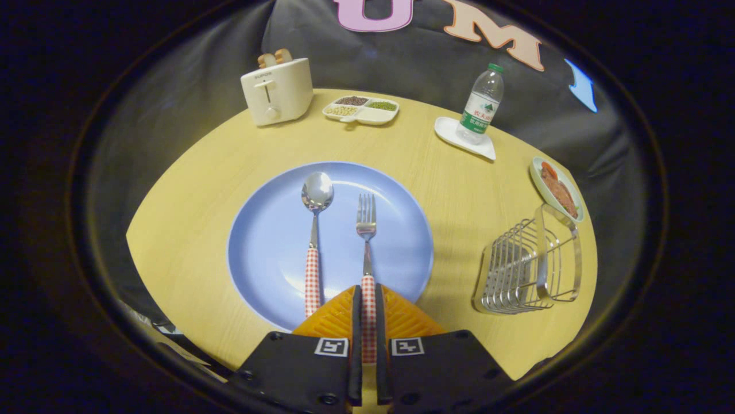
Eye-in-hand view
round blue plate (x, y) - (270,253)
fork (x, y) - (366,247)
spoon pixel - (314,241)
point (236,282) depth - 13.1 cm
